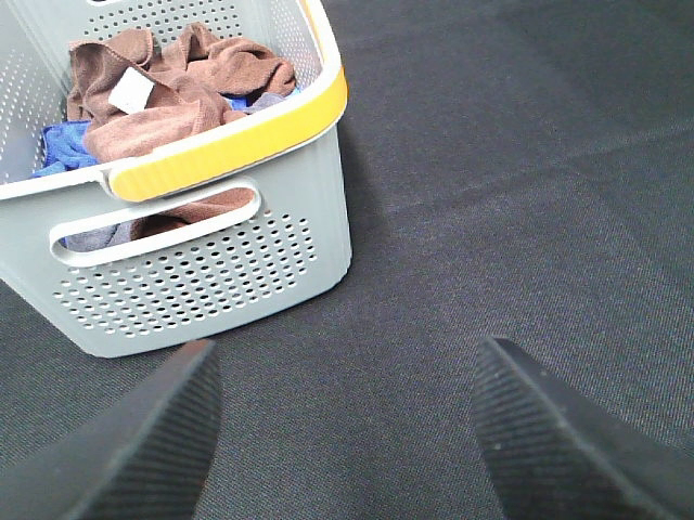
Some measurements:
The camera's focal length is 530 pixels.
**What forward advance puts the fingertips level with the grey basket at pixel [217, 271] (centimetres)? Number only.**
22.9

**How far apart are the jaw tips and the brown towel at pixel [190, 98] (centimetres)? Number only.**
41.8

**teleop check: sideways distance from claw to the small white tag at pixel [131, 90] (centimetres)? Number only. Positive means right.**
-16.9

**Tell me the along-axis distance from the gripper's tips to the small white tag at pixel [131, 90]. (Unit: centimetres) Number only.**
35.5

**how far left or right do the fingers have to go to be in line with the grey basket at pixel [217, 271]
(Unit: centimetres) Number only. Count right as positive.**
-8.3

